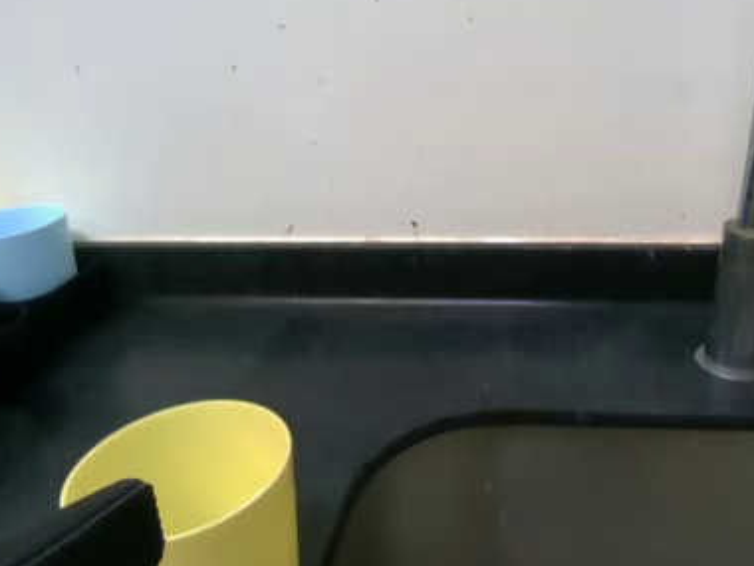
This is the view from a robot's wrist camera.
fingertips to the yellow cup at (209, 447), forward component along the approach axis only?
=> 5.4 in.
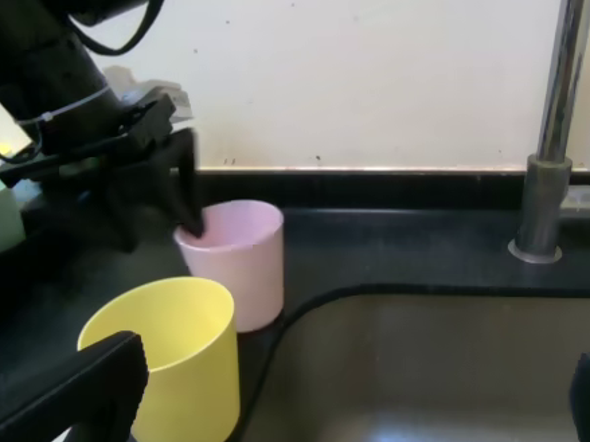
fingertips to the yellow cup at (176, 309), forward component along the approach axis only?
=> 5.4 in.
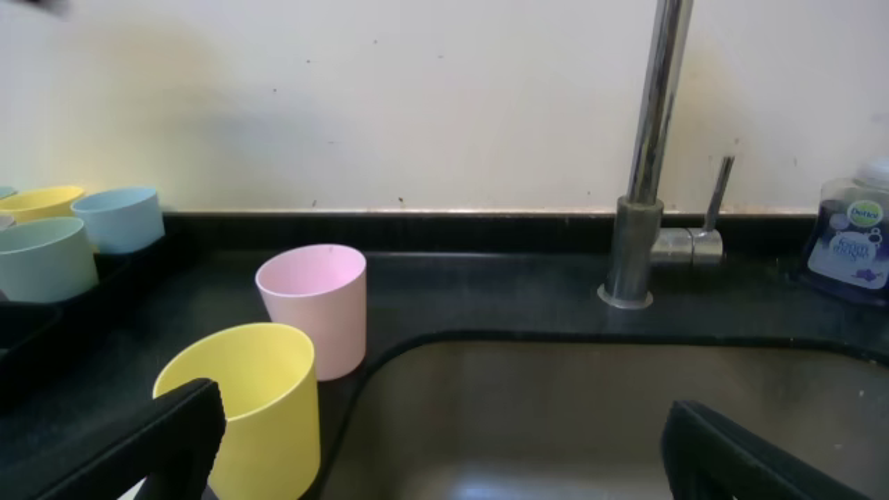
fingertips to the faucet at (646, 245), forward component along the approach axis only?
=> 10.8 in.
